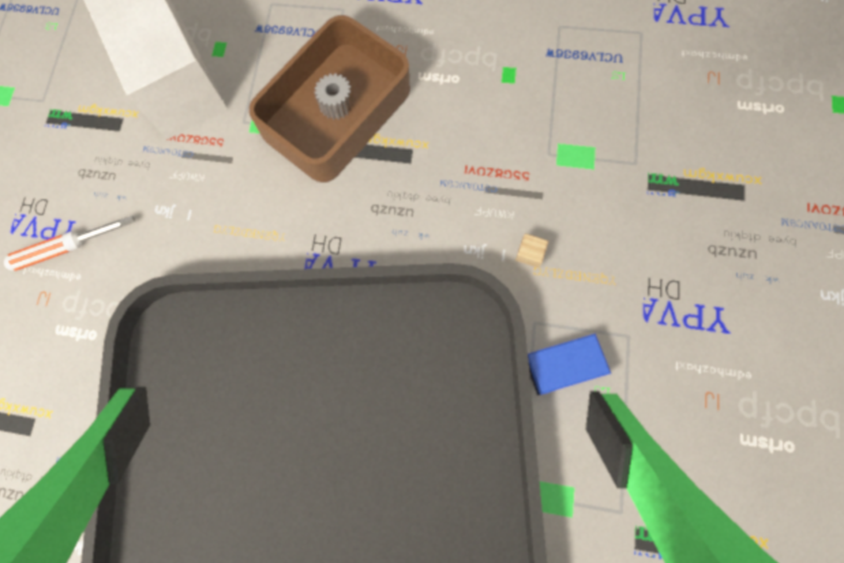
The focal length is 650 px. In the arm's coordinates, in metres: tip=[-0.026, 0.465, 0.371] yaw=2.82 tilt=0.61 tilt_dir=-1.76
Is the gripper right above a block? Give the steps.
Block: at (567, 364)
Spot straight below the gripper: (410, 421)
Gap right in the image ~ 0.101 m
Gap up in the image ~ 0.036 m
Image right, in the arm's axes = (cos(yaw), sin(yaw)) = (cos(2.82), sin(2.82)) = (-0.949, 0.316)
Image up, in the arm's axes = (-sin(yaw), cos(yaw)) = (-0.316, -0.949)
Move = gap right * image right + gap up * image up = 0.101 * (-0.949, 0.316) + 0.036 * (-0.316, -0.949) = (-0.107, -0.002) m
Target = tip + move = (-0.026, 0.465) + (-0.107, -0.002) = (-0.133, 0.463) m
Distance to move = sqrt((-0.107)**2 + (-0.002)**2) = 0.107 m
Lined up (within 0.02 m)? 0.107 >= 0.02, so no
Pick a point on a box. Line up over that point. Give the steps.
Box: at (153, 51)
Spot straight below the gripper: (410, 421)
Gap right in the image ~ -0.172 m
Gap up in the image ~ 0.241 m
Image right, in the arm's axes = (cos(yaw), sin(yaw)) = (cos(2.82), sin(2.82)) = (-0.949, 0.316)
Image up, in the arm's axes = (-sin(yaw), cos(yaw)) = (-0.316, -0.949)
Move = gap right * image right + gap up * image up = -0.172 * (-0.949, 0.316) + 0.241 * (-0.316, -0.949) = (0.087, -0.283) m
Target = tip + move = (-0.026, 0.465) + (0.087, -0.283) = (0.061, 0.182) m
Distance to move = sqrt(0.087**2 + (-0.283)**2) = 0.296 m
Already lined up (within 0.02 m)? 0.296 >= 0.02, so no
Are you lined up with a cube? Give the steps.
Cube: at (532, 250)
Spot straight below the gripper: (410, 421)
Gap right in the image ~ 0.083 m
Gap up in the image ~ 0.111 m
Image right, in the arm's axes = (cos(yaw), sin(yaw)) = (cos(2.82), sin(2.82)) = (-0.949, 0.316)
Image up, in the arm's axes = (-sin(yaw), cos(yaw)) = (-0.316, -0.949)
Move = gap right * image right + gap up * image up = 0.083 * (-0.949, 0.316) + 0.111 * (-0.316, -0.949) = (-0.114, -0.079) m
Target = tip + move = (-0.026, 0.465) + (-0.114, -0.079) = (-0.140, 0.386) m
Distance to move = sqrt((-0.114)**2 + (-0.079)**2) = 0.139 m
Lined up (within 0.02 m)? 0.139 >= 0.02, so no
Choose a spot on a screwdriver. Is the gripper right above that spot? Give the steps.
Screwdriver: at (59, 246)
Spot straight below the gripper: (410, 421)
Gap right in the image ~ -0.254 m
Gap up in the image ~ 0.119 m
Image right, in the arm's axes = (cos(yaw), sin(yaw)) = (cos(2.82), sin(2.82)) = (-0.949, 0.316)
Image up, in the arm's axes = (-sin(yaw), cos(yaw)) = (-0.316, -0.949)
Move = gap right * image right + gap up * image up = -0.254 * (-0.949, 0.316) + 0.119 * (-0.316, -0.949) = (0.203, -0.193) m
Target = tip + move = (-0.026, 0.465) + (0.203, -0.193) = (0.177, 0.272) m
Distance to move = sqrt(0.203**2 + (-0.193)**2) = 0.280 m
Lined up (within 0.02 m)? 0.280 >= 0.02, so no
